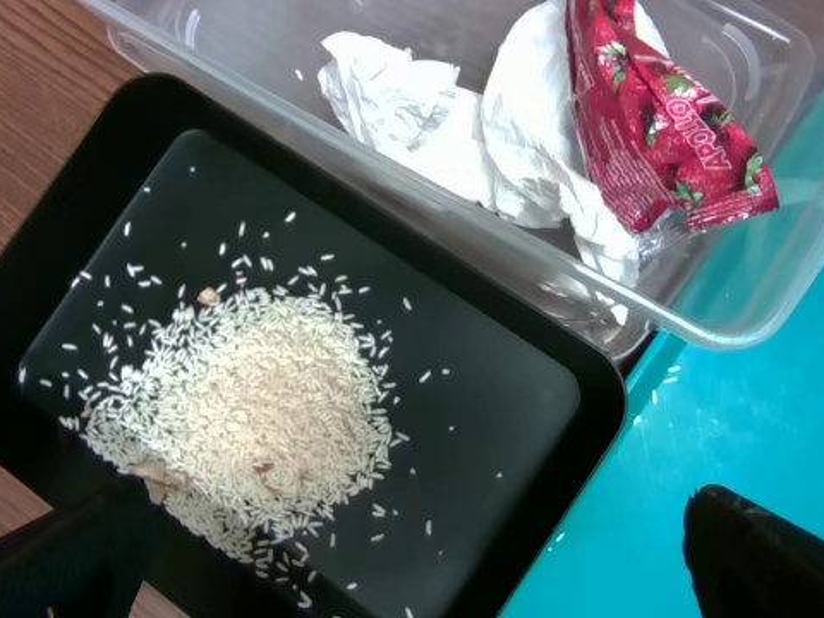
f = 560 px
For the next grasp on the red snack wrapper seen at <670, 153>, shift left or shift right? right
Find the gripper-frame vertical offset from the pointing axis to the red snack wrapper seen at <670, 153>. 1.3 inches up.
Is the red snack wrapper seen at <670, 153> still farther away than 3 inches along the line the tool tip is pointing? Yes.
